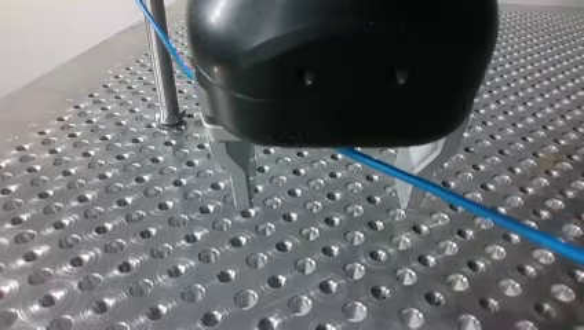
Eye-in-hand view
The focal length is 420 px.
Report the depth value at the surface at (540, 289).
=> 0.164m
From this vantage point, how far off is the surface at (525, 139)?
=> 0.271m
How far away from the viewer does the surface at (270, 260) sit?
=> 0.172m
